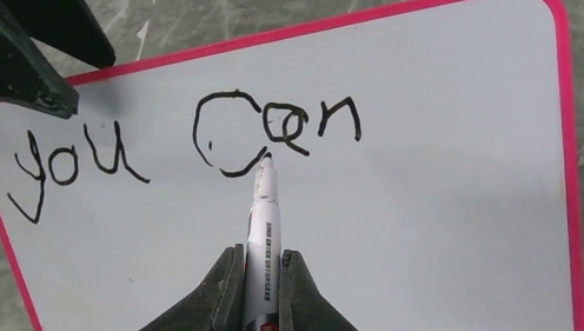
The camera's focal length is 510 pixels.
The board near x=390, y=245 and the white marker near x=261, y=220 sit about 15 centimeters from each other.
Looking through the camera, the board near x=390, y=245 is about 29 centimeters away.
Comparing the white marker near x=261, y=220 and the point at x=153, y=284, the smaller distance from the camera belongs to the white marker near x=261, y=220.
The point at x=86, y=91 sits deeper in the scene than the point at x=526, y=99, by 4 centimeters.
The straight-line distance between the point at x=452, y=259 and the point at x=266, y=74 is 14 centimeters.
